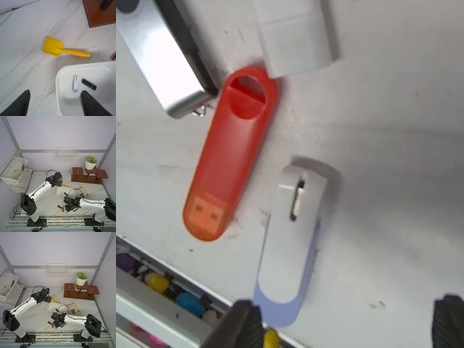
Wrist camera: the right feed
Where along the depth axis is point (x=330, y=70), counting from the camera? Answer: 11.2cm.
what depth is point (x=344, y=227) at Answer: 13.2cm.
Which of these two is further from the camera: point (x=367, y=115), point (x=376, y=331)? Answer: Point (x=376, y=331).
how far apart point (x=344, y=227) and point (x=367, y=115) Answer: 4.0cm.
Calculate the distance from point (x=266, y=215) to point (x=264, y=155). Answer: 2.2cm.
